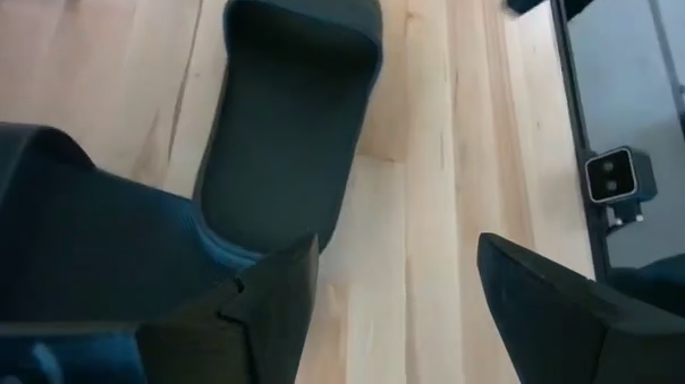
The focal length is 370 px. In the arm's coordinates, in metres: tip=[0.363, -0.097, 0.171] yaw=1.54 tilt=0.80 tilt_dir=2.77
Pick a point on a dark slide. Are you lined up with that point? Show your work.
Dark slide: pixel (286, 105)
Spot straight below the gripper: (306, 298)
Gap right in the picture: about -0.029 m
Gap up in the picture: about 0.122 m
Picture right, in the arm's axes = (cos(yaw), sin(yaw)) = (cos(1.54), sin(1.54)) = (0.031, 1.000)
Picture up, in the arm's axes = (-sin(yaw), cos(yaw)) = (-1.000, 0.031)
Move = gap right * picture right + gap up * picture up = -0.029 * (0.031, 1.000) + 0.122 * (-1.000, 0.031) = (-0.123, -0.025) m
New position = tip + move = (0.363, -0.097) + (-0.123, -0.025) = (0.240, -0.122) m
Distance to move = sqrt((-0.123)^2 + (-0.025)^2) = 0.126 m
Lined up (within 0.02 m)? 0.126 >= 0.02, so no
